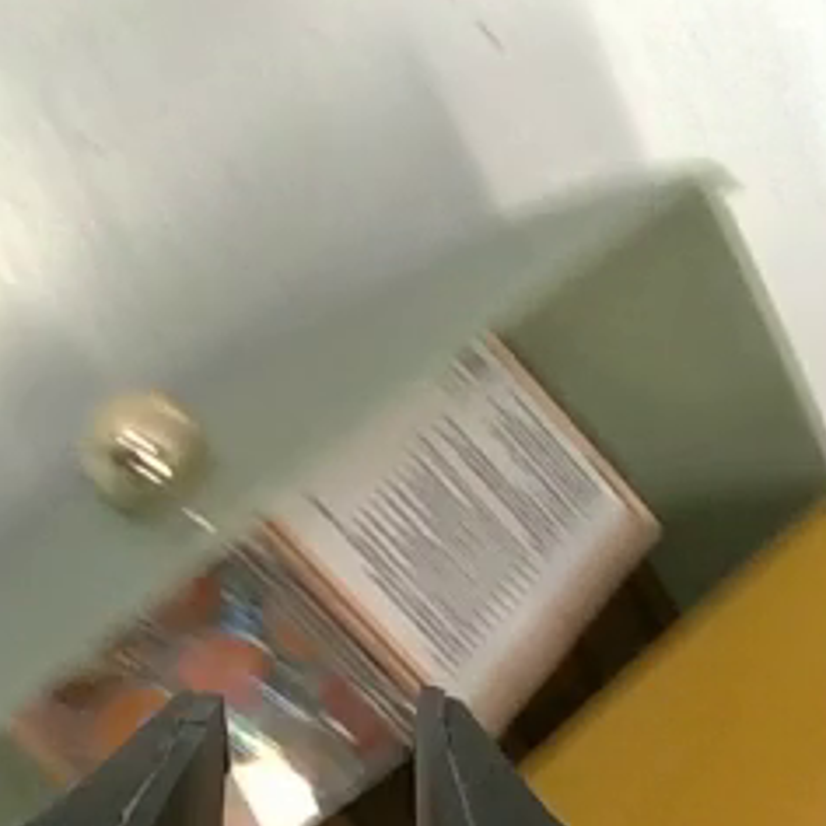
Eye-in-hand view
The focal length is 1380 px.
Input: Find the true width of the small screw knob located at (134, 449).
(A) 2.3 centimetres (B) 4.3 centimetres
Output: (A) 2.3 centimetres
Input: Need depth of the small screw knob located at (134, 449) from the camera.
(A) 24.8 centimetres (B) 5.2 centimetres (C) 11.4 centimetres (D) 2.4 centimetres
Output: (A) 24.8 centimetres
